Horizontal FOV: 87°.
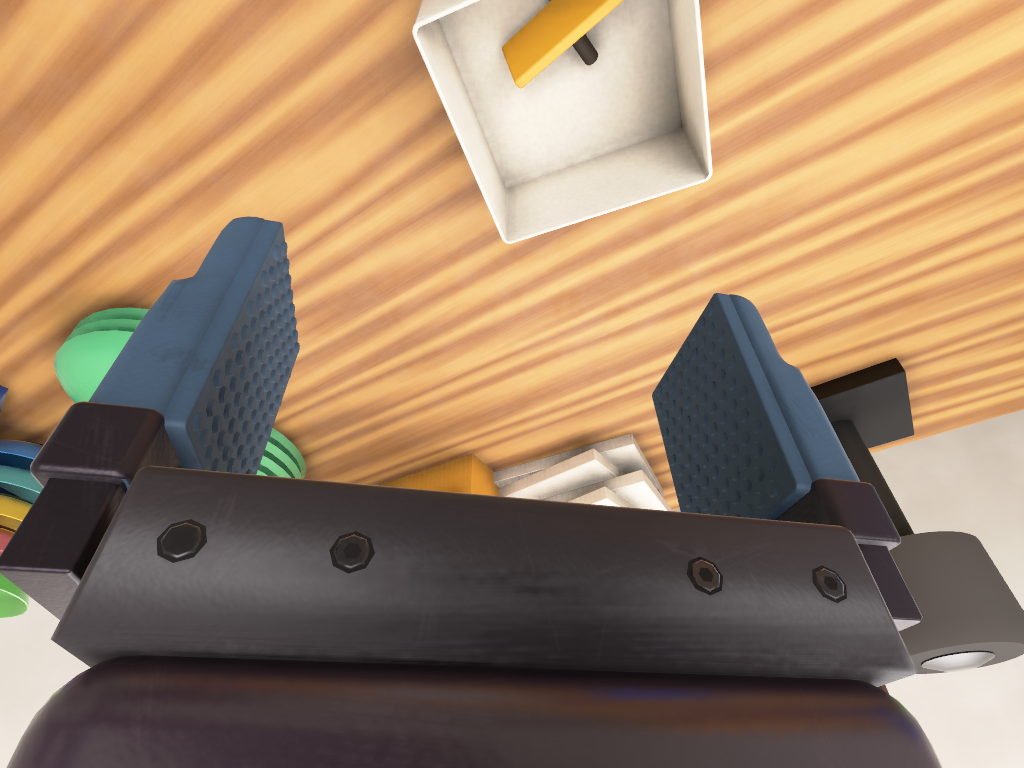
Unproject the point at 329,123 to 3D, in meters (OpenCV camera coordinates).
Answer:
(-0.185, -0.265, 0.545)

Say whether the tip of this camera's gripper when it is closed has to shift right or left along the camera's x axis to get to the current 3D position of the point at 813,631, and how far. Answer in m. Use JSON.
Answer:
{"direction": "right", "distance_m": 0.040}

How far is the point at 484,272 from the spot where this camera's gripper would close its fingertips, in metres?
0.574

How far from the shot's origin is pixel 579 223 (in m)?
0.638

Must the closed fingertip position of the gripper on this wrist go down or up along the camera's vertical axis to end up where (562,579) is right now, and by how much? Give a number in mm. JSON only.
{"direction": "down", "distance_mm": 38}

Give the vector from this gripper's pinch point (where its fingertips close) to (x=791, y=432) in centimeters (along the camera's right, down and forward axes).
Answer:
(5.5, 2.4, -3.2)

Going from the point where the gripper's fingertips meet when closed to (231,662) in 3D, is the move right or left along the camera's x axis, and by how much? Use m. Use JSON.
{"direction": "left", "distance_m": 0.024}

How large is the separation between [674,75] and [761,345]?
503 millimetres

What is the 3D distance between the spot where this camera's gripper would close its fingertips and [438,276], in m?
0.583

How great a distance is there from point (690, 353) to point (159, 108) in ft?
2.033

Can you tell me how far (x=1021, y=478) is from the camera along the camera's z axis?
6.144 feet

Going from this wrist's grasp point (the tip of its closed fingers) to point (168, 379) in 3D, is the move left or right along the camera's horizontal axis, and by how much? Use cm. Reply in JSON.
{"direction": "left", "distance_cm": 4.6}

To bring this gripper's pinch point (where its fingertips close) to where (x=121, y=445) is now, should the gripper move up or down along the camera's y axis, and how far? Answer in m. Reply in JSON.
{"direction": "down", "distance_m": 0.023}

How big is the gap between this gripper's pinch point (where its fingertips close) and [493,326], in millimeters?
634

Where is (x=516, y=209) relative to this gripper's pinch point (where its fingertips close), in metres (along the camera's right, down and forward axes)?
(0.008, -0.167, 0.429)

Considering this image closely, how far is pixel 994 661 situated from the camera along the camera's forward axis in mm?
690

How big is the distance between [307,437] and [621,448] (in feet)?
1.832

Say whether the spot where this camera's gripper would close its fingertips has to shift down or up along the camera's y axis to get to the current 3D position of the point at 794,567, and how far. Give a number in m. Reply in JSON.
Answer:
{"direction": "down", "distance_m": 0.039}

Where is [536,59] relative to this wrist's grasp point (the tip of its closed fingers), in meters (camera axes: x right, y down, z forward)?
(0.024, -0.262, 0.328)

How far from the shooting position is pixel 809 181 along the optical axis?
603 millimetres
